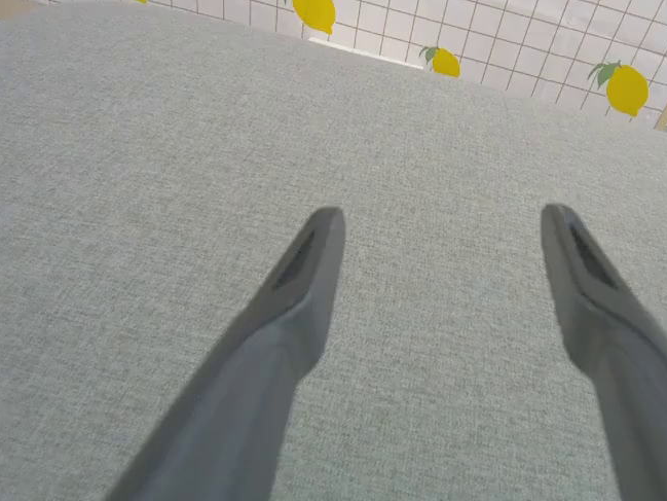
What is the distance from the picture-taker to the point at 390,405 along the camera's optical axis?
185 millimetres

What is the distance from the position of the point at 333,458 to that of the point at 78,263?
0.415ft

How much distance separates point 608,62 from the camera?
0.782 m

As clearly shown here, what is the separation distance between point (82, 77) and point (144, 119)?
66 millimetres

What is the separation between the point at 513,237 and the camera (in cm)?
24.5

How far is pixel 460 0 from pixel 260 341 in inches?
33.77

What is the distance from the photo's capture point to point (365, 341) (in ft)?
0.660

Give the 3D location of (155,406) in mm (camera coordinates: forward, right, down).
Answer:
(183, -57, 50)

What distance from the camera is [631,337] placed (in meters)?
0.067

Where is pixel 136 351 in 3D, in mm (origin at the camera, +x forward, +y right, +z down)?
(195, -68, 34)

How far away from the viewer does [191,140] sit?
0.919 feet

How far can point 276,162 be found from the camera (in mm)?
272

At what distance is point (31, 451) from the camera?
173mm

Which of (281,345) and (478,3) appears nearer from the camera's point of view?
(281,345)

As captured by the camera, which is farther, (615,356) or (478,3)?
(478,3)

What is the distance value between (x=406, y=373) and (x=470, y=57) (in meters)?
0.793

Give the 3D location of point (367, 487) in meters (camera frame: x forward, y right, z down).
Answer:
(0.168, 0.011, 0.074)

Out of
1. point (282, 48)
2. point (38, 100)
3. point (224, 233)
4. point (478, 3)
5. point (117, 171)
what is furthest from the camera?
point (478, 3)

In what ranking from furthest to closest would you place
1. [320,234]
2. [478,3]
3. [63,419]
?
1. [478,3]
2. [63,419]
3. [320,234]

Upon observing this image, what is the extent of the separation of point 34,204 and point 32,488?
0.123 metres

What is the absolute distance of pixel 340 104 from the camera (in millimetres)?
324

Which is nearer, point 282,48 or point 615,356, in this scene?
point 615,356

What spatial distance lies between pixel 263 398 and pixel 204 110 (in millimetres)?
258
